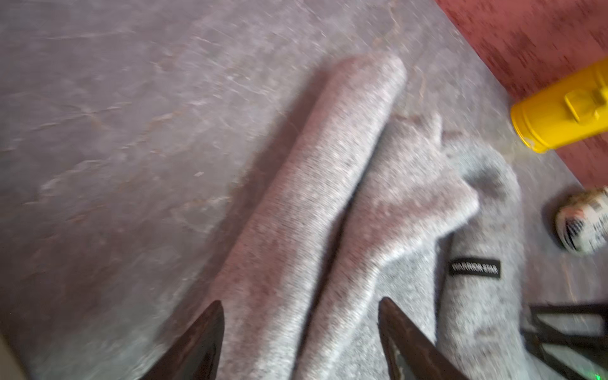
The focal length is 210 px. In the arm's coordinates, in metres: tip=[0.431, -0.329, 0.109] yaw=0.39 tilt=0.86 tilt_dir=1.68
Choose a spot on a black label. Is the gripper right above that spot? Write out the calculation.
Black label: at (475, 267)
Where the gripper would land: (278, 296)
Error right in the image ≈ 0.201 m
Error up in the image ≈ 0.017 m
Image right, in the arm's axes = (cos(yaw), sin(yaw)) = (cos(0.39), sin(0.39)) = (0.925, 0.380)
Image up, in the arm's axes = (-sin(yaw), cos(yaw)) = (-0.380, 0.925)
Move = error right * image right + error up * image up = 0.201 * (0.925, 0.380) + 0.017 * (-0.380, 0.925) = (0.179, 0.092) m
New position = tip + move = (0.431, -0.329) + (0.179, 0.092) = (0.610, -0.237) m
Length of the move = sqrt(0.179^2 + 0.092^2) = 0.201 m
Lined up (within 0.02 m)? 0.201 >= 0.02, so no
